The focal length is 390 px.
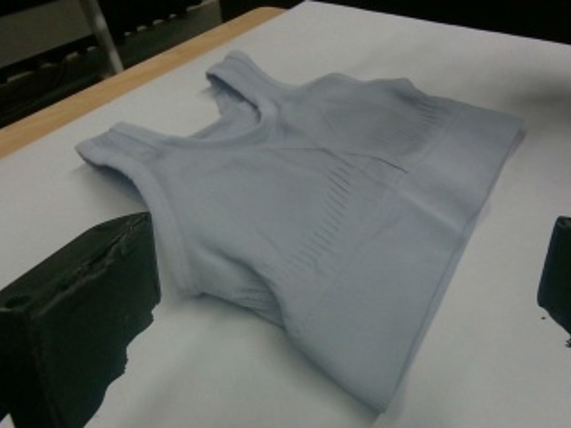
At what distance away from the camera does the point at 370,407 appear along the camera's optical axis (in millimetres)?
190

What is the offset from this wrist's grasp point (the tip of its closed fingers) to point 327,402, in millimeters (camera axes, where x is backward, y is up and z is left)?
(-90, -92, -5)

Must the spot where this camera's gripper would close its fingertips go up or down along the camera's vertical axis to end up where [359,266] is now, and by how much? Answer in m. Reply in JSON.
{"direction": "down", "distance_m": 0.025}

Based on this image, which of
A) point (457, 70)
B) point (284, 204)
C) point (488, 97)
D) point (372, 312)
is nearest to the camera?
point (372, 312)

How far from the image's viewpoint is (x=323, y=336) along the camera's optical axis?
207 mm

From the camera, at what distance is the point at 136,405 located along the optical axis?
0.210 metres

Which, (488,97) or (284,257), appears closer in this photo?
(284,257)

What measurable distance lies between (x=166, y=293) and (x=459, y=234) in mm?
205

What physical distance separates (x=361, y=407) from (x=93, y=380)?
0.166 m

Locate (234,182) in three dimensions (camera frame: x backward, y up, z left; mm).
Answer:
(-275, 22, 35)

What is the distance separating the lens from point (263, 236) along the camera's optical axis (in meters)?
0.248

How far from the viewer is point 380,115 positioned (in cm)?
36.4

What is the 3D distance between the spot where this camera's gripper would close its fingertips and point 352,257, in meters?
0.136

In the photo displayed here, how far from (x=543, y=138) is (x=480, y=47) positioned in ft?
0.686

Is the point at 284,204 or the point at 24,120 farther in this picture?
the point at 24,120

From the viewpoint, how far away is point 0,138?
0.454 metres

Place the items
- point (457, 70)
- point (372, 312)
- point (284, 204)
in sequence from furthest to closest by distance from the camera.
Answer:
point (457, 70), point (284, 204), point (372, 312)

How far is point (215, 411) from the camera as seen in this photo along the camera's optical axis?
0.205 meters

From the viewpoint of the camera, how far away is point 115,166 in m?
0.295

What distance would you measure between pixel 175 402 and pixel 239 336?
48mm

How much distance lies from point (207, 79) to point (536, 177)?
342mm

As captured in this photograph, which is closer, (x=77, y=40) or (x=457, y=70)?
(x=457, y=70)

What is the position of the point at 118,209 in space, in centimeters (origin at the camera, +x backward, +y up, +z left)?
(-32.3, 0.4, 13.4)

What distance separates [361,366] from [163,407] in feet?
0.351

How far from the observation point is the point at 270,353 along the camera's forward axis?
224 mm

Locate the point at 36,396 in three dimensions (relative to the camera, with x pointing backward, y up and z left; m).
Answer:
(-0.059, -0.027, 0.037)

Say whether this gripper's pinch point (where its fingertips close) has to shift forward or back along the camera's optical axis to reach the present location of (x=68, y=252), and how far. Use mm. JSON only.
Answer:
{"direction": "back", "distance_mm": 40}
